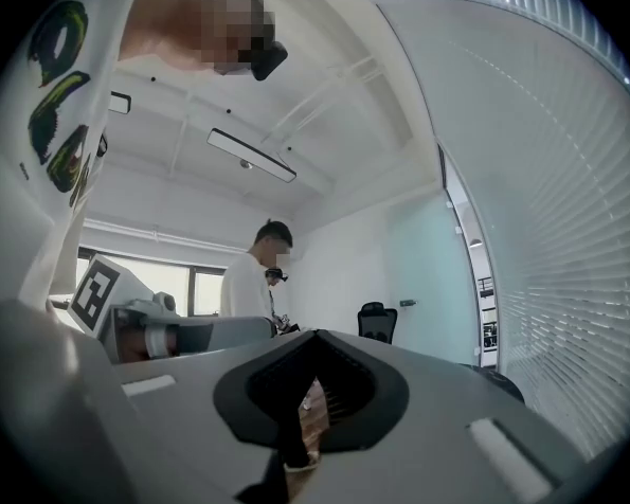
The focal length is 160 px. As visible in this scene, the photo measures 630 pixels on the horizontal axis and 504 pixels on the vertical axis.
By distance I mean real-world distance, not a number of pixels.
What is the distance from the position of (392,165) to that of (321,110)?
1.498 meters

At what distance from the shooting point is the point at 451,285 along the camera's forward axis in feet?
5.005

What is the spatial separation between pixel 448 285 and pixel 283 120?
9.030ft

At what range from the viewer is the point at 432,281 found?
5.547ft

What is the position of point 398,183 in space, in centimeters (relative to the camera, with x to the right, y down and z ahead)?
(130.8, -107.7, 222.1)

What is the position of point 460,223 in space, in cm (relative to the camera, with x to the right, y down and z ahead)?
(179.5, -35.3, 155.0)

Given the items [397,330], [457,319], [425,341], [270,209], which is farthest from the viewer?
[270,209]

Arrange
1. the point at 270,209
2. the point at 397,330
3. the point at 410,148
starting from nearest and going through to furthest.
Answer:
1. the point at 397,330
2. the point at 410,148
3. the point at 270,209

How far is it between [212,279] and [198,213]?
1.259 meters

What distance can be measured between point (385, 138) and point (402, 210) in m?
1.282

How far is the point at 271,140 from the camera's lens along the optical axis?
6.560ft

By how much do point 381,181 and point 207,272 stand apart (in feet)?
11.697

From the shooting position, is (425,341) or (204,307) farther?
(204,307)

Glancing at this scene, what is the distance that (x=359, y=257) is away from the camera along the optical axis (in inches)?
97.45

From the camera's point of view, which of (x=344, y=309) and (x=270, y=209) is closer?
(x=344, y=309)

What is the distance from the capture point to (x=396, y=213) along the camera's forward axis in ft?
7.089

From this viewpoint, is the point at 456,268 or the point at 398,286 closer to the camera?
the point at 456,268

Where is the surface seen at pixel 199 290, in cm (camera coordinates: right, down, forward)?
(-214.2, 71.2, 256.1)

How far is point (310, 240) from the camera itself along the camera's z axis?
332.1 centimetres

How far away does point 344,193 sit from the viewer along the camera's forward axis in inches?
116.07

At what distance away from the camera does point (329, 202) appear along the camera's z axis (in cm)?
316.7

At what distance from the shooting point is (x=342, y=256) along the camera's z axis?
8.886 feet

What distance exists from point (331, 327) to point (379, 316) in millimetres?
1047
